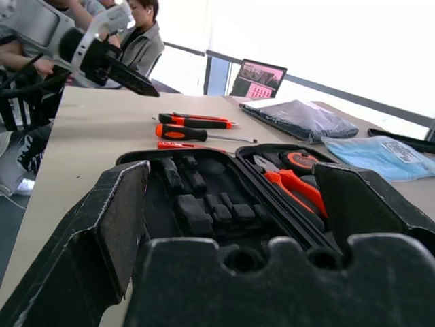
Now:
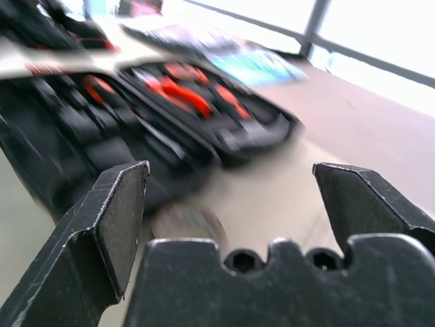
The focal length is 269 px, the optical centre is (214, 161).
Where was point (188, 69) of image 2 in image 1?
[307, 158]
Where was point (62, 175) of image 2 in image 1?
hidden
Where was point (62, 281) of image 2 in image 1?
on the gripper
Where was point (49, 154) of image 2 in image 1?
hidden
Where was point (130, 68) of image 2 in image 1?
[248, 151]
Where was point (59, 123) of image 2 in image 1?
[178, 207]
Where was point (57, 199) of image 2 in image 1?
hidden
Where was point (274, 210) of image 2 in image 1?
out of view
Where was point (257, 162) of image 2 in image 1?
hidden
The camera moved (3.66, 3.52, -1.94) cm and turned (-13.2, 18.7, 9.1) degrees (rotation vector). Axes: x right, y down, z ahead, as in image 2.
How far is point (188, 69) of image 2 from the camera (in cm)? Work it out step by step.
Same point in image 1: (307, 158)
Lens distortion: small
Without the rotation = (307, 158) rotated by (13.2, -18.7, -9.1) degrees = (211, 89)
Parallax in x = 211 − 188 = 23 px
Pixels from centre = 211 − 214 = -3 px
Depth = (focal length × move right − pixels from centre × move ahead) ÷ parallax = (269 × 3.66 − (-3) × (-1.94)) ÷ 23 = (984.54 − 5.82) ÷ 23 = 978.72 ÷ 23 = 42.6 cm
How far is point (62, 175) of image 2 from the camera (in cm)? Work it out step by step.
Same point in image 1: hidden, so can't triangulate
Depth ≈ 20.6 cm
